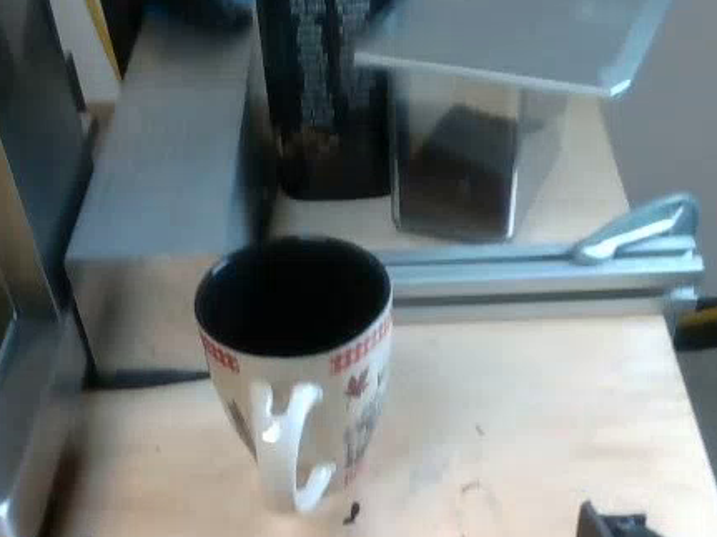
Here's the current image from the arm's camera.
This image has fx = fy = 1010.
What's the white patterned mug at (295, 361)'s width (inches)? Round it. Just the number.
3
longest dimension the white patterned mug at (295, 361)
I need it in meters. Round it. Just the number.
0.12
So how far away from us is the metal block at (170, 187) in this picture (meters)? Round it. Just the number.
0.53
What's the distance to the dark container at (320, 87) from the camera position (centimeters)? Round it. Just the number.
59
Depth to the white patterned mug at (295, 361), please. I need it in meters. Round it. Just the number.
0.39
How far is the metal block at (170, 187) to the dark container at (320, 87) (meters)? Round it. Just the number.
0.12
